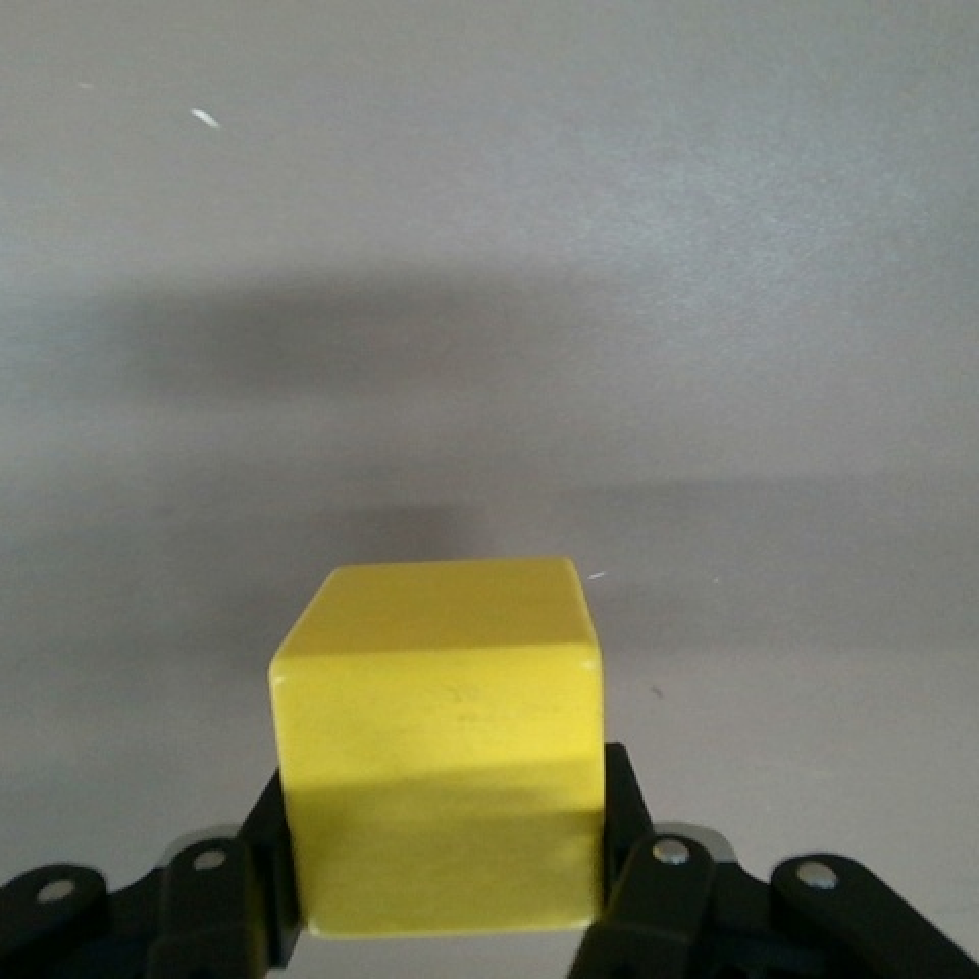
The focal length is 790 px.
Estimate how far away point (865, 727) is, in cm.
24.3
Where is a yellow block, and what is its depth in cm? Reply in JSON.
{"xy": [435, 688], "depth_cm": 11.5}
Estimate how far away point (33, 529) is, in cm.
23.2
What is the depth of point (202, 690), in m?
0.24
